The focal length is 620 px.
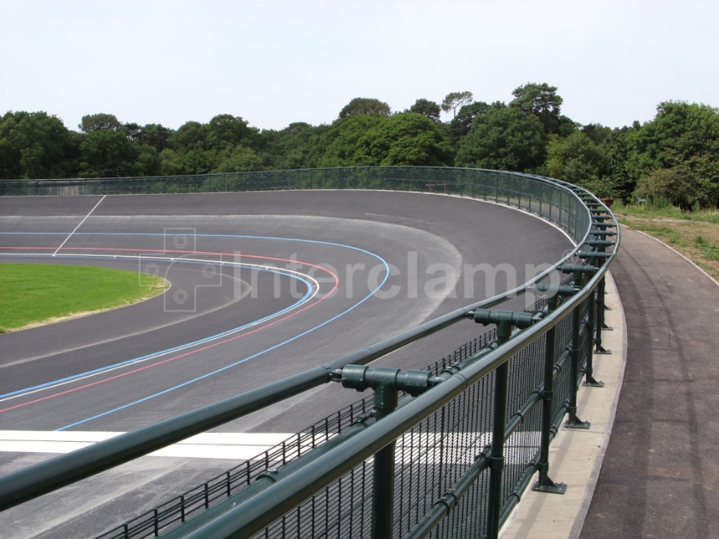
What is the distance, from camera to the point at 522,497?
4574 mm

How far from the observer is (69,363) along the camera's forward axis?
645 inches

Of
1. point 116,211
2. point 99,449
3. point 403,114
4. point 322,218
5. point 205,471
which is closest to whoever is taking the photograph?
point 99,449

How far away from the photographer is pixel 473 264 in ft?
82.9

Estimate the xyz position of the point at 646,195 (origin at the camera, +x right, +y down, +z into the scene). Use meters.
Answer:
(22.94, -5.94, 49.28)

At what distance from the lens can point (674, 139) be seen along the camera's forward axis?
197ft

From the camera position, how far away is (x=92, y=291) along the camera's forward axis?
2789 cm

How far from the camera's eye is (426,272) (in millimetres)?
26234

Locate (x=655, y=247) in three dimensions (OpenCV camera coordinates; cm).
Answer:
(972, -72, 2030)

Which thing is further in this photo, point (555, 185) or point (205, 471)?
point (555, 185)

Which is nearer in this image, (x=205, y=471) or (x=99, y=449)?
(x=99, y=449)

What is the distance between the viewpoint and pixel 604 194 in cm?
5803

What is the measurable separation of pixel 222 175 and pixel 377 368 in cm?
4926

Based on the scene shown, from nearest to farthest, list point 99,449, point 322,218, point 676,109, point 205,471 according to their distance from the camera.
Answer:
point 99,449 → point 205,471 → point 322,218 → point 676,109

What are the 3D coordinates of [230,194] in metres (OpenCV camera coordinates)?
(-10.07, -5.87, 48.09)

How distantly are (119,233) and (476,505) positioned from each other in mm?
46951

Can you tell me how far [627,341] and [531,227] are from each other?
52.0 feet

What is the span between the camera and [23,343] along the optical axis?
60.5ft

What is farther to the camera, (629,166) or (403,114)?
(403,114)

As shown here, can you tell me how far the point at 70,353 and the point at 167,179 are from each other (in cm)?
3614

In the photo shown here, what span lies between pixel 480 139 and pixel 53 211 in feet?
148

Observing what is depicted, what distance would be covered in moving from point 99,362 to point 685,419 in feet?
47.3

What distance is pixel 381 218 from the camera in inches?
1444
